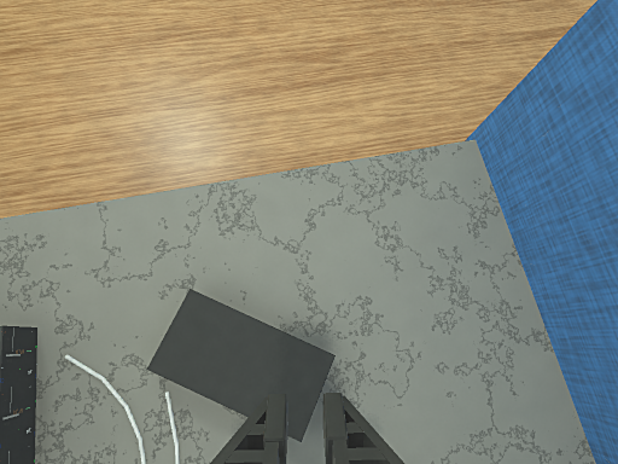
Which one is deeper in the image, pixel (354, 33) or pixel (586, 283)? Answer: pixel (354, 33)
Depth estimate for the box seen at (240, 360), please. (in cm) Digits only. Answer: 37.2
Could you figure out which of pixel (63, 1) and pixel (115, 288) is farther away? Answer: pixel (63, 1)
Which is farther from the spot the photo was taken from, pixel (92, 83) or pixel (215, 314)? Answer: pixel (92, 83)
Under 90cm from the camera, pixel (134, 90)? True or false? Answer: false
